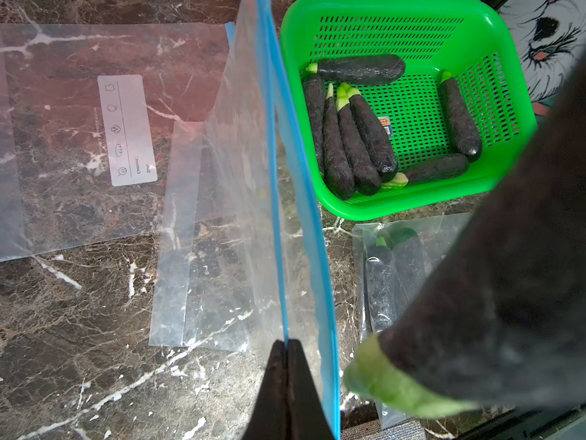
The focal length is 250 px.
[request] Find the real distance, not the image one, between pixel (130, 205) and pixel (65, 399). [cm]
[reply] It's about 21 centimeters.
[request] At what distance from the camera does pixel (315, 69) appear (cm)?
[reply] I'd estimate 37 centimeters.
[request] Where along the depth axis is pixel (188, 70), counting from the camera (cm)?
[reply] Pixel (188, 70) sits about 34 centimeters away.
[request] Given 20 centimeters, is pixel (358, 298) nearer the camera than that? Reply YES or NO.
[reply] NO.
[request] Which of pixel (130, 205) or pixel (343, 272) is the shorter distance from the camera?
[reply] Going with pixel (130, 205).
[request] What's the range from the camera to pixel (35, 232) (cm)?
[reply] Approximately 28 centimeters.
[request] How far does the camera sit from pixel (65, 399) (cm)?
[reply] Looks like 27 centimeters.
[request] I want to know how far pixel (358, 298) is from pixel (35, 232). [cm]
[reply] Best guess: 42 centimeters.
